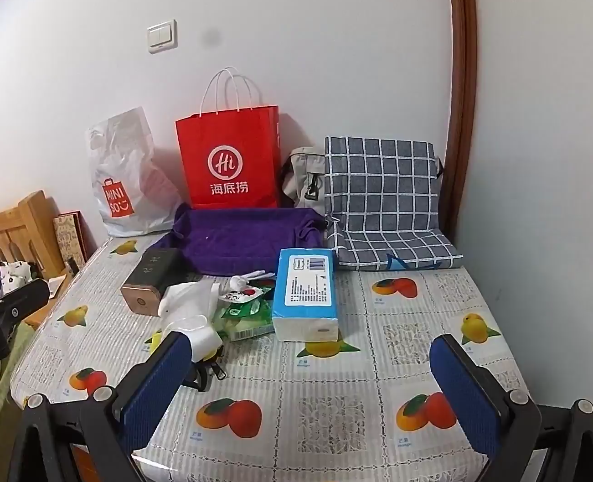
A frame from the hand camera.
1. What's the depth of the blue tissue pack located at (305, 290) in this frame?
0.399 m
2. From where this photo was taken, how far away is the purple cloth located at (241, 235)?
0.640 m
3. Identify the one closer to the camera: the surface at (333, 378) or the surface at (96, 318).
The surface at (333, 378)
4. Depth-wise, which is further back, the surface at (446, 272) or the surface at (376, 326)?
The surface at (446, 272)
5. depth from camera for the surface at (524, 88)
0.371 m
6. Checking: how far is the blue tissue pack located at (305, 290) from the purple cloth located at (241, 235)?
0.291 m
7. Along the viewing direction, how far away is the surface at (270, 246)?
0.589 m
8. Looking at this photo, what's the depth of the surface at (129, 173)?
0.557 m
